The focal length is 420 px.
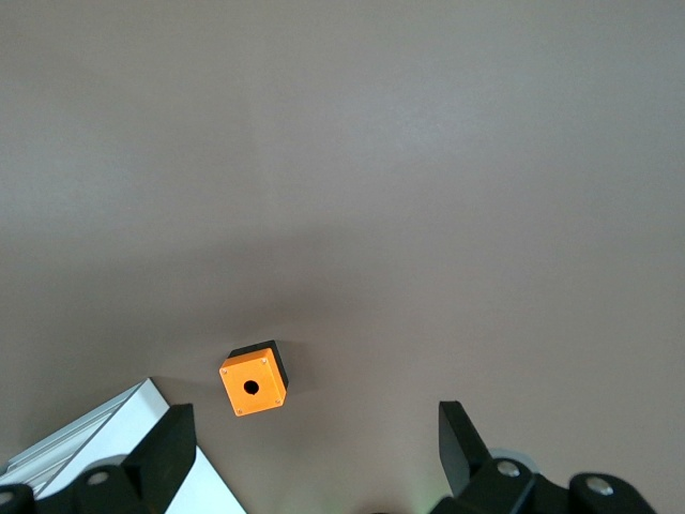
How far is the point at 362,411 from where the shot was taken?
2.160 ft

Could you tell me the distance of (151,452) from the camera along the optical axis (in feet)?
0.380

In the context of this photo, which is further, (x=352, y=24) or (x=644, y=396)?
(x=644, y=396)

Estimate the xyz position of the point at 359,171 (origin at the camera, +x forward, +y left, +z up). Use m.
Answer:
(0.581, -0.019, 0.122)

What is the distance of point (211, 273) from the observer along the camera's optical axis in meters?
0.616

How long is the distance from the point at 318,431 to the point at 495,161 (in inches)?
19.42

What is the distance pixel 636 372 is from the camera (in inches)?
24.93

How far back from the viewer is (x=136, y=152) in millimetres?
582

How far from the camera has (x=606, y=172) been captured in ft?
1.880

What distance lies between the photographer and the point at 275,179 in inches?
23.06

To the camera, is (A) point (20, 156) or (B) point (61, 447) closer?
(B) point (61, 447)

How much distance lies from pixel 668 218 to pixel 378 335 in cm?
44.8

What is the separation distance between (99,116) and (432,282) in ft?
1.735

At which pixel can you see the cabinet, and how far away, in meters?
(87, 451), 0.478 meters

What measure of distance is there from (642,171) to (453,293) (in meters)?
0.311

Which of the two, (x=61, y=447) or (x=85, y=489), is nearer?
(x=85, y=489)

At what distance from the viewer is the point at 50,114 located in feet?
1.880

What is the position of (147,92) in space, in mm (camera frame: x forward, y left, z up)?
(565, 272, 228)
